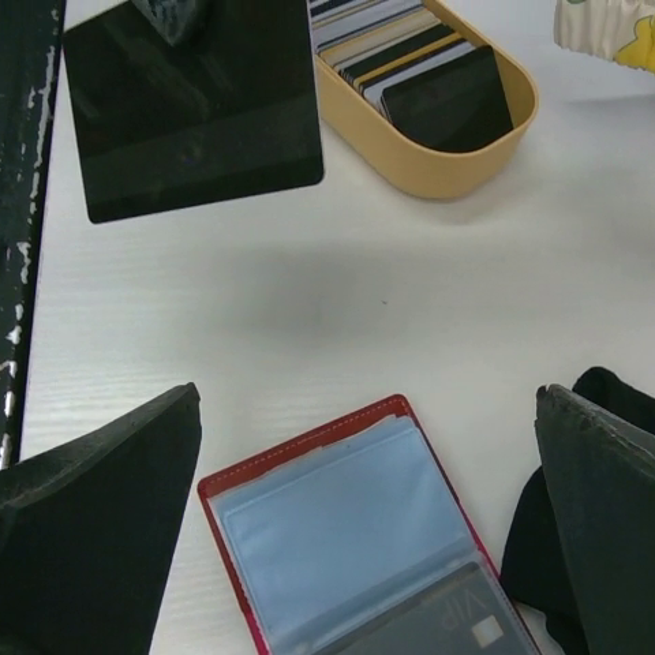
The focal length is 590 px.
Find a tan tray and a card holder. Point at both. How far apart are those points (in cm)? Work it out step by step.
Tan tray: at (429, 173), depth: about 32.1 cm
Card holder: at (360, 569), depth: about 24.2 cm
Offset in the image plane: about 18.7 cm
Depth offset = 32.1 - 24.2 = 7.9 cm
Total distance = sqrt(offset in the image plane^2 + depth offset^2) = sqrt(18.7^2 + 7.9^2) = 20.3 cm
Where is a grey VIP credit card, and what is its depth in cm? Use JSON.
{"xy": [453, 620], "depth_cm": 23.8}
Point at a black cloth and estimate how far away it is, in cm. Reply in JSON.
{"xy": [534, 572], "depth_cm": 25.2}
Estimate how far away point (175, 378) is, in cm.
27.8
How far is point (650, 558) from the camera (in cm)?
8.9
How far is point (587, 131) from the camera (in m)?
0.396
